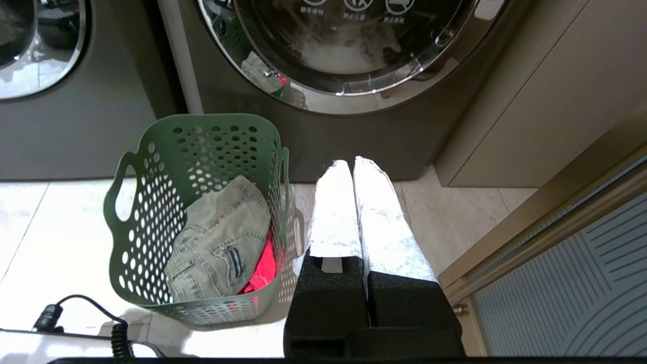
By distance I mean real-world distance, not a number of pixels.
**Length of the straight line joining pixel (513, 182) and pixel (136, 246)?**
1137 millimeters

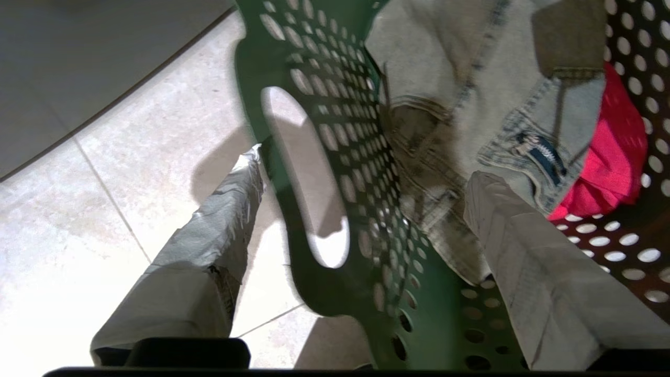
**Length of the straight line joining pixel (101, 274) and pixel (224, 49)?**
430 millimeters

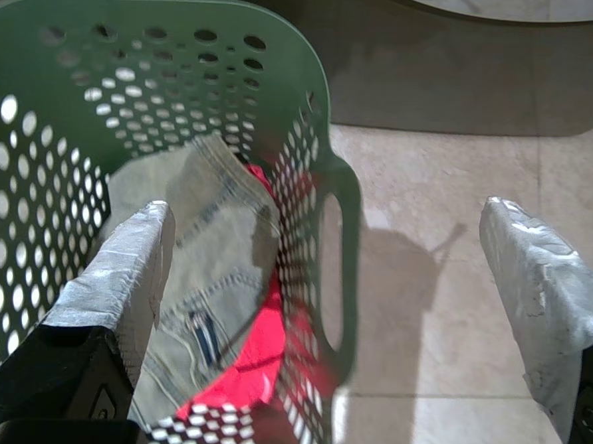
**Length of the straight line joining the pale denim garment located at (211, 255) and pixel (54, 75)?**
224 millimeters

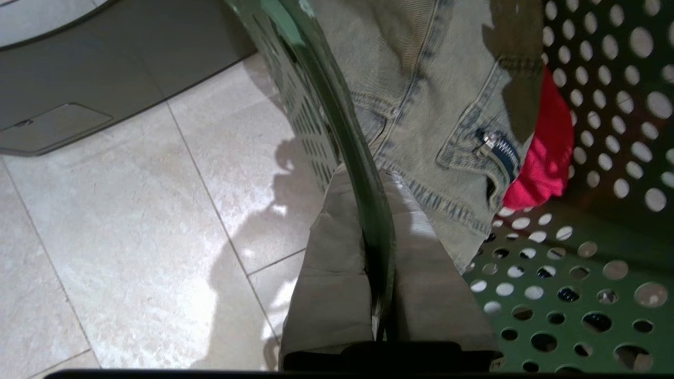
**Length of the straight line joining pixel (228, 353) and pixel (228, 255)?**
216 millimeters

